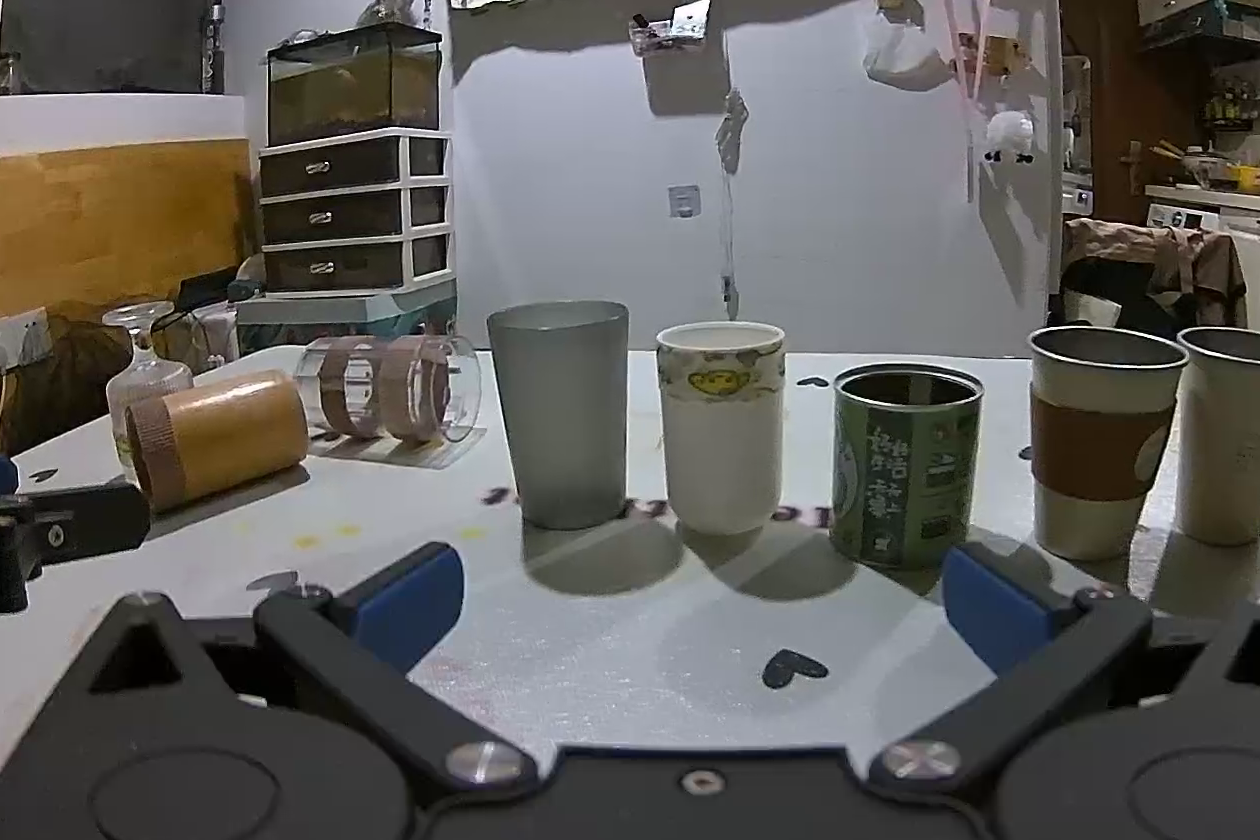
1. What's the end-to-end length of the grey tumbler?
Around 123 mm
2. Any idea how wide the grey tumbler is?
Around 65 mm
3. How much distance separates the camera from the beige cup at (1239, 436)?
Around 293 mm
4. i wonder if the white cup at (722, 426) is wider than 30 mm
Yes
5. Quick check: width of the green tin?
Around 66 mm
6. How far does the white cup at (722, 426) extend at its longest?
Around 110 mm
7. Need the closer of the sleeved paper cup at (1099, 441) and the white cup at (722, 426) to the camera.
The sleeved paper cup
